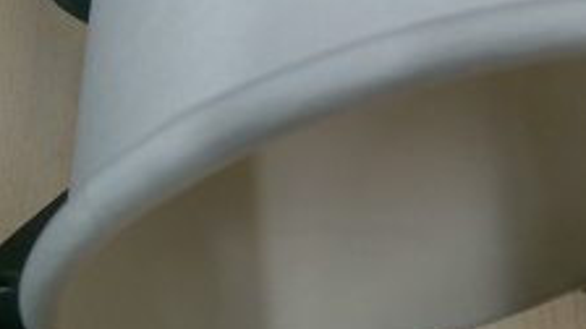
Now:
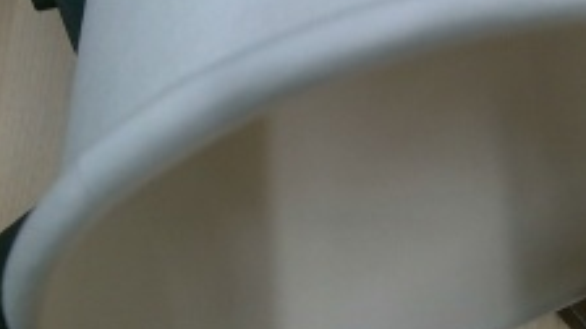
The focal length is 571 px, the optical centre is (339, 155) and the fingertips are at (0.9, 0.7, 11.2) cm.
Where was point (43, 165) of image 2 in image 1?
[34, 124]
